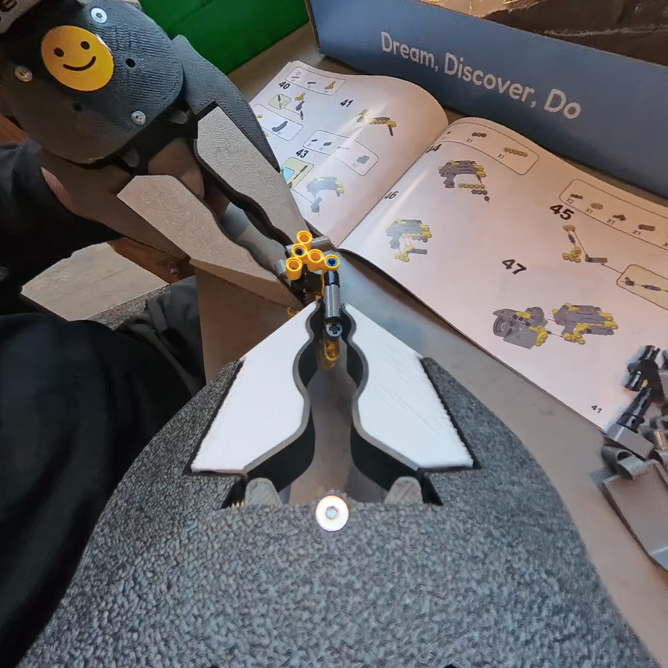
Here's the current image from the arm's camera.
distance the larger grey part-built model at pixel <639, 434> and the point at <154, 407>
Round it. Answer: Roughly 32 centimeters.
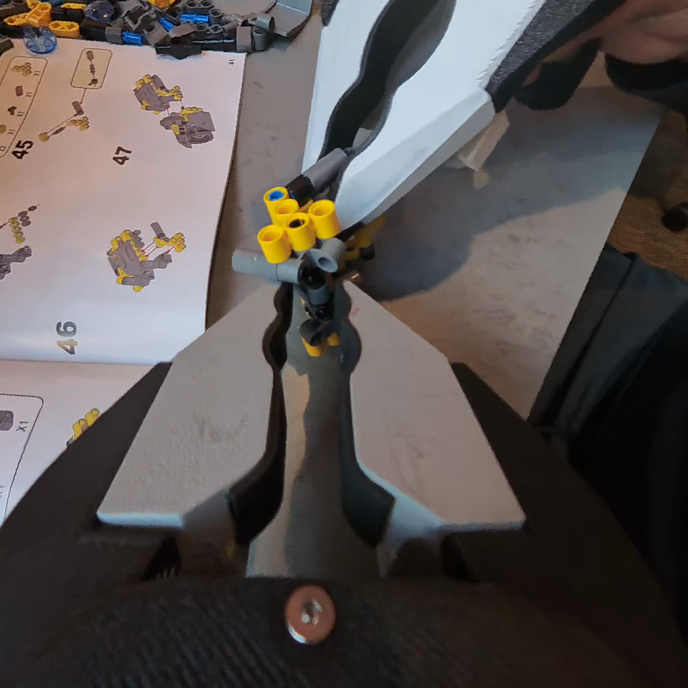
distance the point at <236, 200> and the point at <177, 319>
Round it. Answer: Roughly 7 centimeters.
